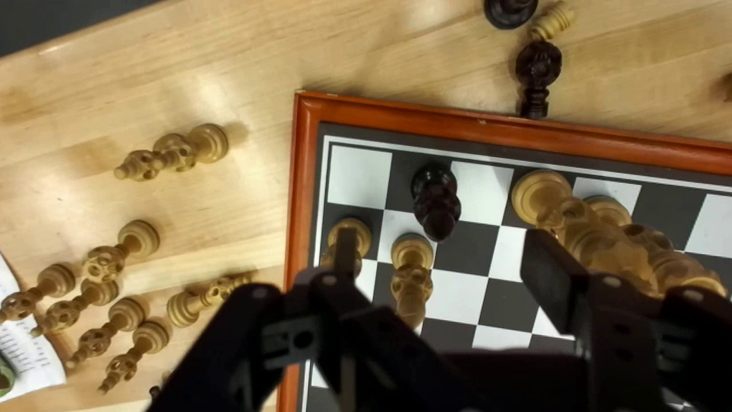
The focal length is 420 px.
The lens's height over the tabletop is 29.4 cm.
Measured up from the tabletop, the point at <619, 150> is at 1.5 cm.
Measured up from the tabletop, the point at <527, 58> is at 1.8 cm.
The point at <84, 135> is 0.0 cm above the tabletop.
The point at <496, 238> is 1.9 cm above the tabletop.
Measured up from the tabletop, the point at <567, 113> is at 0.0 cm.
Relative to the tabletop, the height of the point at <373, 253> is 1.9 cm.
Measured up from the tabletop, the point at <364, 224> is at 2.1 cm.
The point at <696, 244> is 1.9 cm above the tabletop.
